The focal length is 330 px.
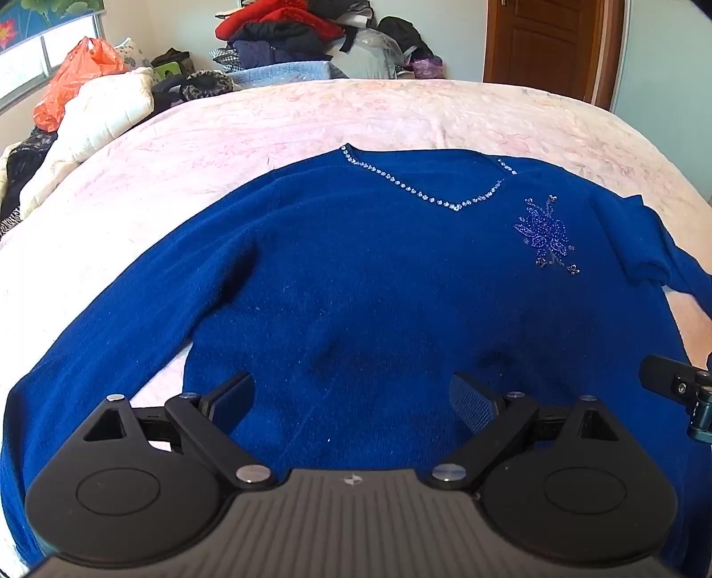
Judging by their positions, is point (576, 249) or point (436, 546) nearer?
point (436, 546)

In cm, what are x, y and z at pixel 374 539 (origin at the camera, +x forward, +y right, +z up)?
(4.5, 0.3, -4.0)

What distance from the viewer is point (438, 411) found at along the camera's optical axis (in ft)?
0.589

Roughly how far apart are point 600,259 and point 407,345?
21.2cm

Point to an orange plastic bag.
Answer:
(71, 80)

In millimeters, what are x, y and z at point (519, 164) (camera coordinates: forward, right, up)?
(346, 200, 159)

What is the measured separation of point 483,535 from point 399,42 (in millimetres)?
2259

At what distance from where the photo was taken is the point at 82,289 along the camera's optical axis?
10.52 inches

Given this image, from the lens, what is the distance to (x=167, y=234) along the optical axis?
12.20 inches

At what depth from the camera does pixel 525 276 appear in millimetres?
240

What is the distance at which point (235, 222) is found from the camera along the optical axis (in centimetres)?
30.1

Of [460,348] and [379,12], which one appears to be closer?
[460,348]

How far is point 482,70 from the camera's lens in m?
1.867

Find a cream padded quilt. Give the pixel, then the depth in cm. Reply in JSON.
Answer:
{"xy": [93, 120], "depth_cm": 55.4}

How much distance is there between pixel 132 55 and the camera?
1.423 meters

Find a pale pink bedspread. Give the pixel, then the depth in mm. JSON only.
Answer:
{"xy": [400, 116], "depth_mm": 478}

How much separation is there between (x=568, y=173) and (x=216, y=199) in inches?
16.80

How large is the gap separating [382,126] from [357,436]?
0.433 metres

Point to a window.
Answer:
(26, 66)

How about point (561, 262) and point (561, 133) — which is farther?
point (561, 133)

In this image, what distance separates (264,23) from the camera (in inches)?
49.28
